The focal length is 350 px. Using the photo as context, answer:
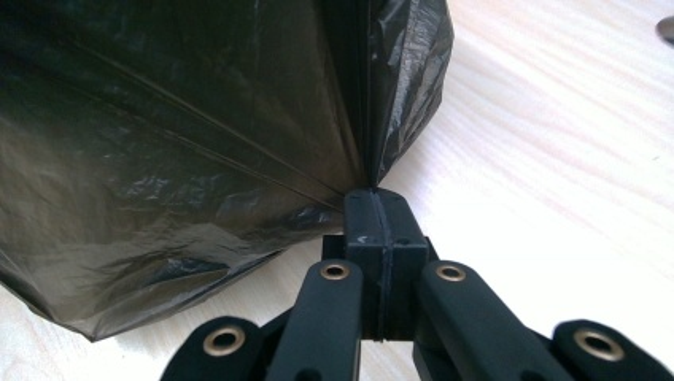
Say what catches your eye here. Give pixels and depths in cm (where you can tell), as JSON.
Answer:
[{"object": "table", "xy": [557, 159], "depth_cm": 19.3}, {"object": "bag", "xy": [174, 126]}]

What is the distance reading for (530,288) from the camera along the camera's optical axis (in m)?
0.156

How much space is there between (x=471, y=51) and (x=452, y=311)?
0.772 ft

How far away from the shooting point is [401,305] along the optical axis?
8.1 cm

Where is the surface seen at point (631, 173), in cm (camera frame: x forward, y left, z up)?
(18.6, -16.0, 0.9)

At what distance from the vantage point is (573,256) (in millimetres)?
163

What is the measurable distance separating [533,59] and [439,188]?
0.133 meters

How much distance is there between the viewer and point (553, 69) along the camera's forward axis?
23.4 cm

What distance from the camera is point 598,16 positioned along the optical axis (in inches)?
10.37

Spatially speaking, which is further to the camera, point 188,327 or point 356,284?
point 188,327

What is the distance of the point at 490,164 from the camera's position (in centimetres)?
19.4

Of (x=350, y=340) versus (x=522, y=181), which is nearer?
(x=350, y=340)

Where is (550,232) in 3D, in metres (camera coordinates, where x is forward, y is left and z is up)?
(0.170, -0.106, -0.021)

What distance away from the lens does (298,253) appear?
0.563ft

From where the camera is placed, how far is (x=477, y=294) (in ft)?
0.212

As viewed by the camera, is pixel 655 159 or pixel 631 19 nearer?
pixel 655 159

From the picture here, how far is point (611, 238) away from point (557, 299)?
0.045m

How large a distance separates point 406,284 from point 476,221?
11.0 cm
